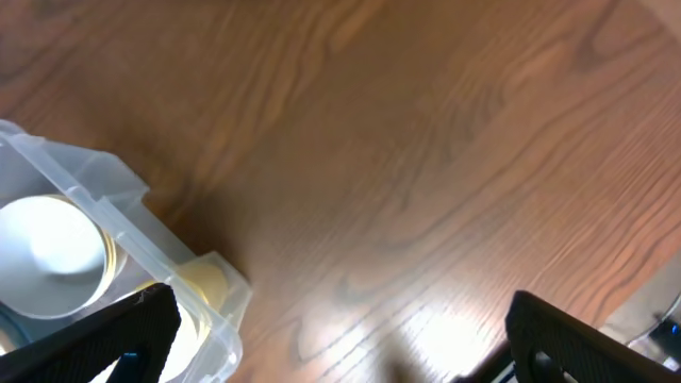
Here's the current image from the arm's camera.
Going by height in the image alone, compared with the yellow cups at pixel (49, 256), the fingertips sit lower.
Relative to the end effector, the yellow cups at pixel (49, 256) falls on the left.
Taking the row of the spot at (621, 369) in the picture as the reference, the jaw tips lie above it.
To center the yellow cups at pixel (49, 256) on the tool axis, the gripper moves 31.5 cm to the left and 14.9 cm down.
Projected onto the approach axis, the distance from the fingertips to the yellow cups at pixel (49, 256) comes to 23.4 cm.
